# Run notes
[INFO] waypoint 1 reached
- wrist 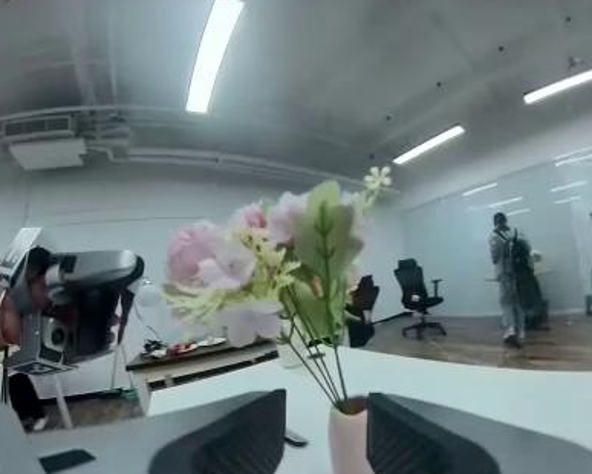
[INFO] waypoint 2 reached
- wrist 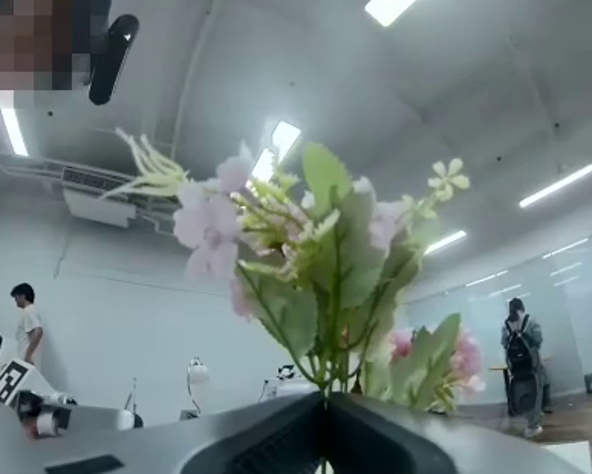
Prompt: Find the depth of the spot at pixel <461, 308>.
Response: It's roughly 3.70 metres from the lens.

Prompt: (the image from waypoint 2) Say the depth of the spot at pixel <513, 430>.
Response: The camera is 1.33 metres from the spot at pixel <513, 430>.

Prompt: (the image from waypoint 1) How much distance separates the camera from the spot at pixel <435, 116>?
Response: Somewhere near 3.45 metres.

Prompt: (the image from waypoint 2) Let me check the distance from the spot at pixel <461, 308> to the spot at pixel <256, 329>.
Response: Around 3.91 metres, point to point.

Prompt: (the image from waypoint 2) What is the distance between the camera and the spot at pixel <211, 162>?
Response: The spot at pixel <211, 162> sits about 3.17 metres away.

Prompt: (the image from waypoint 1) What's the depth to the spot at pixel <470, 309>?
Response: Roughly 3.27 metres from the viewpoint.

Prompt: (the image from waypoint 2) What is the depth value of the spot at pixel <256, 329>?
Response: 3.48 metres, roughly.

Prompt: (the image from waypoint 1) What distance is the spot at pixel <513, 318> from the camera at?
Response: Approximately 1.81 metres.

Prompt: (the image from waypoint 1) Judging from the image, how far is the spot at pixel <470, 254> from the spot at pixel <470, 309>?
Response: roughly 1.01 metres

